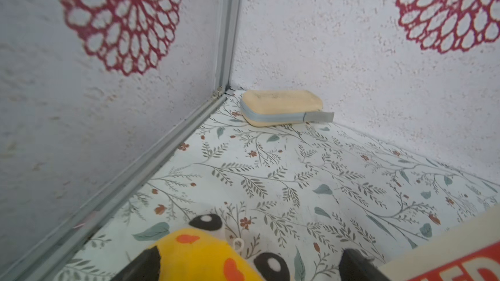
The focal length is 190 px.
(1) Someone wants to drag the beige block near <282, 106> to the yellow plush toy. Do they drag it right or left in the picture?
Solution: left
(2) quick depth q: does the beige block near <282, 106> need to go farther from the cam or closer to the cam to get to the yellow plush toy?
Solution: closer
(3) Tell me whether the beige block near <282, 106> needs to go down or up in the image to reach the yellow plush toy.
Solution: down
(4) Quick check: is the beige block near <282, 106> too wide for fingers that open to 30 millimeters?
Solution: Yep.
